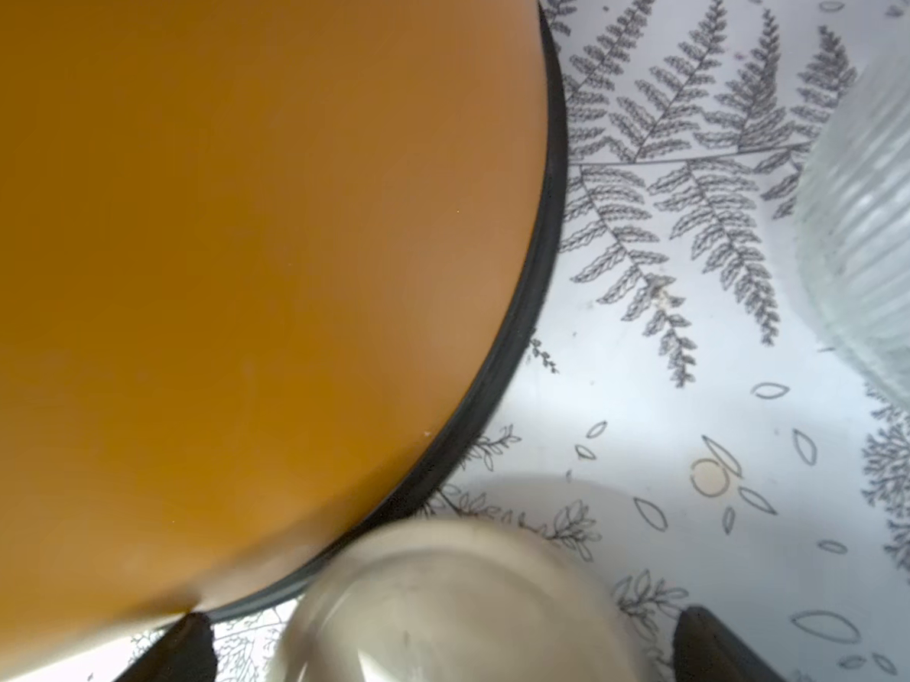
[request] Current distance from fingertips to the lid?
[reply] About 0.011 m straight-line.
